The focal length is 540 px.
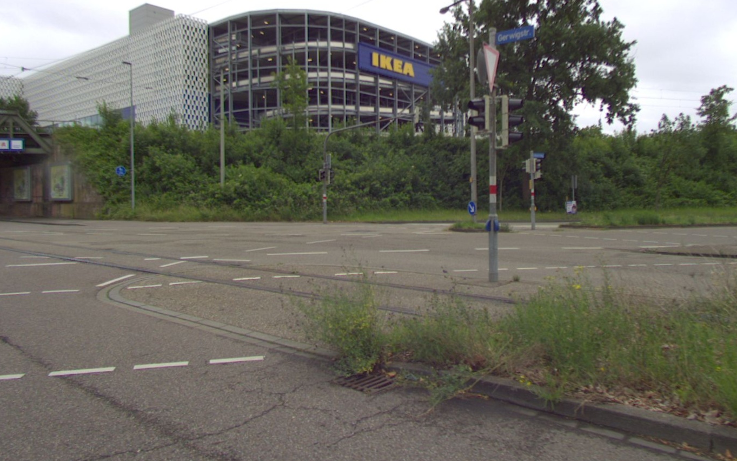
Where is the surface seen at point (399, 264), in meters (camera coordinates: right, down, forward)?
(0.69, 0.73, 12.16)

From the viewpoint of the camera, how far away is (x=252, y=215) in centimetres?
3462

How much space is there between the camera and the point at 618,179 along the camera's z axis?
158ft

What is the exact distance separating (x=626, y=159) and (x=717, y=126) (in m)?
9.37

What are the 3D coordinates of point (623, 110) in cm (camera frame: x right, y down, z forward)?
(2062, -939, 4268)

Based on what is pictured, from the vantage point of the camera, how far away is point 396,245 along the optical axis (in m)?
17.2

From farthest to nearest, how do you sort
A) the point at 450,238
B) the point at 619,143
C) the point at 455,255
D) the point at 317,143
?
the point at 619,143, the point at 317,143, the point at 450,238, the point at 455,255

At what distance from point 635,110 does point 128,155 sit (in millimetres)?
39203

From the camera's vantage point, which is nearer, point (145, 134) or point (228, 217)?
point (228, 217)

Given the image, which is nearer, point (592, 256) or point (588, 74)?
point (592, 256)

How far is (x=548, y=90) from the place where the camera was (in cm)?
3836

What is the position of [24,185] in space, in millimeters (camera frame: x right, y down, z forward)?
(-28793, -3723, 45635)

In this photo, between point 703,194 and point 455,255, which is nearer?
point 455,255

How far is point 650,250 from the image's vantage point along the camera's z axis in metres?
16.0

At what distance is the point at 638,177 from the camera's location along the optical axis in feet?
158

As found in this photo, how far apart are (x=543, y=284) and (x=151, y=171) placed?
3507cm

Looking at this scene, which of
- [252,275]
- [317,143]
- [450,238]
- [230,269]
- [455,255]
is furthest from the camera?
[317,143]

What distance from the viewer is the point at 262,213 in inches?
1364

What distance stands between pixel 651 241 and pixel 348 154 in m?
27.6

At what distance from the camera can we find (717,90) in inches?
1948

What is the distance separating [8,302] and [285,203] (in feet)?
90.5

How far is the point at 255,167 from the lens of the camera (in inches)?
1643

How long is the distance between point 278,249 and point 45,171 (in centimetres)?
3594
